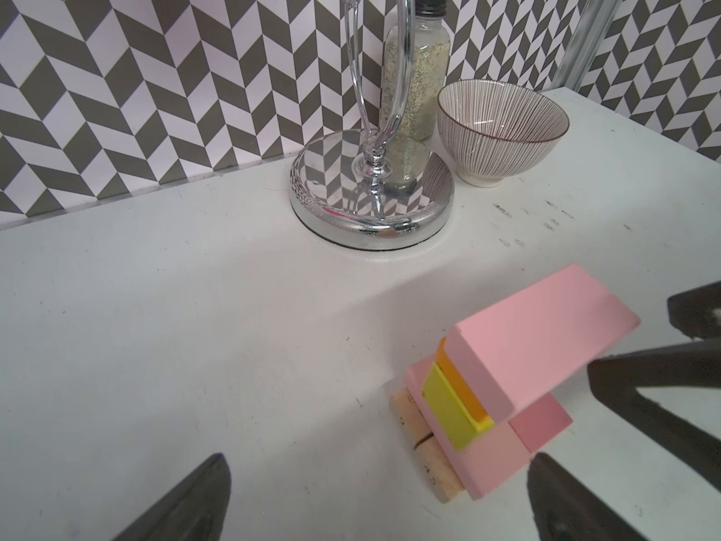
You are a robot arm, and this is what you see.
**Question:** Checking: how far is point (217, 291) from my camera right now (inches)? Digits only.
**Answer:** 8.6

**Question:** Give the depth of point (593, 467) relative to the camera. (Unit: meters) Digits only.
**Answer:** 0.148

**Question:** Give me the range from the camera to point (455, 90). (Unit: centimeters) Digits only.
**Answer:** 31.6

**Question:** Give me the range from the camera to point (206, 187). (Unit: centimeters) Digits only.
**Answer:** 29.2

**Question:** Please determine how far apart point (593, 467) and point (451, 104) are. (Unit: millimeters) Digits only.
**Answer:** 307

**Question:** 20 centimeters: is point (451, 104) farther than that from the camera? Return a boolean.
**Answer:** true

